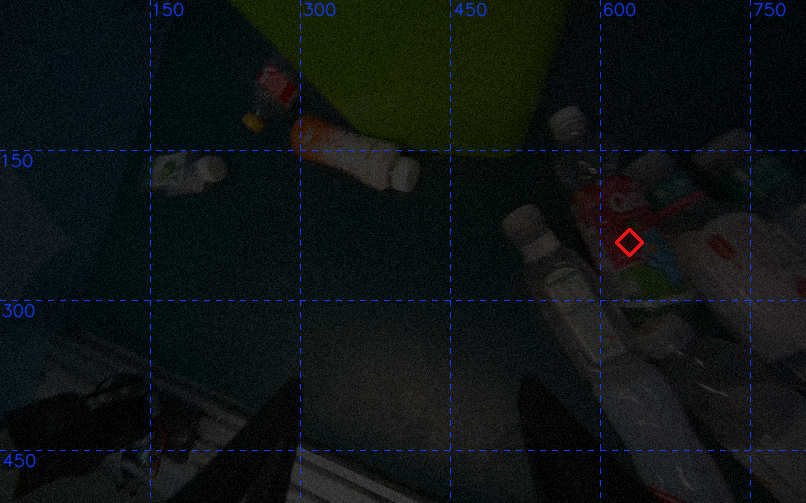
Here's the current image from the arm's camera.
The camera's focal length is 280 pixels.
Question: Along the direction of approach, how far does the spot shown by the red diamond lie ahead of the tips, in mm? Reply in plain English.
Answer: Along the tool axis, the spot shown by the red diamond sits beyond the tool tip by 158mm.

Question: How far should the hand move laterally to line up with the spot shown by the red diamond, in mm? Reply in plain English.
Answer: Measured left/right from the fingertips, the spot shown by the red diamond sits 204mm right.

